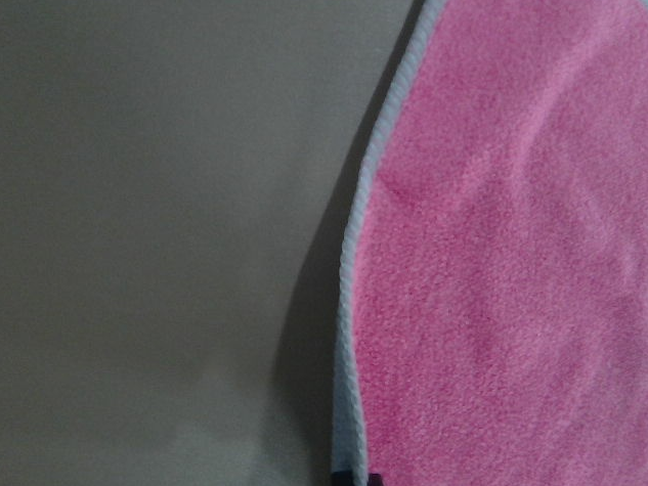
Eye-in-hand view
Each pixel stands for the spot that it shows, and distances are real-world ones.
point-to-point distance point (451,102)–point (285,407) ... 5 inches.
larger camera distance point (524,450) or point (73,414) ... Point (524,450).
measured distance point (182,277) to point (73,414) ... 2 inches.
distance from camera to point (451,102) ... 7 inches.
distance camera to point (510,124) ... 8 inches.
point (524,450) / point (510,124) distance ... 6 inches.
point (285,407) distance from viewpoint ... 7 inches.
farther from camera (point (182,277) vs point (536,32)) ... Point (536,32).
